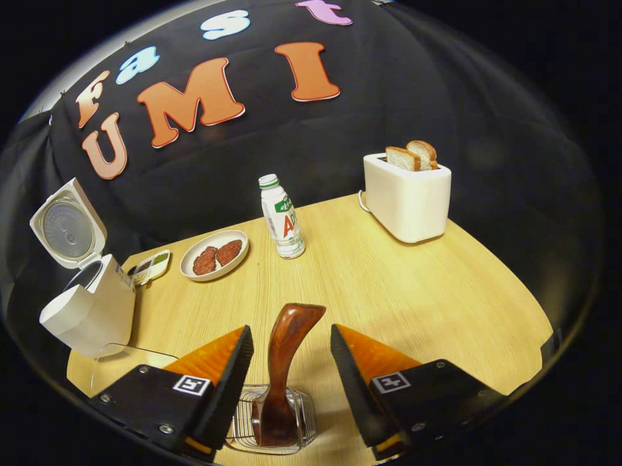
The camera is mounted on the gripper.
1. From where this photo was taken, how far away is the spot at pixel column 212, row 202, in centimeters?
about 65.1 cm
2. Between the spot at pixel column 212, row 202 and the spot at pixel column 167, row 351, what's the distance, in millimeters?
about 557 mm
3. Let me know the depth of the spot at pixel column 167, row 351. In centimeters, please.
about 24.3 cm
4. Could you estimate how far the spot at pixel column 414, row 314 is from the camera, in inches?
about 9.1 in
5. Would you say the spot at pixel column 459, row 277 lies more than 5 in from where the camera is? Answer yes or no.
yes
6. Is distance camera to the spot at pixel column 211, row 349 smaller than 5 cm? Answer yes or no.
no
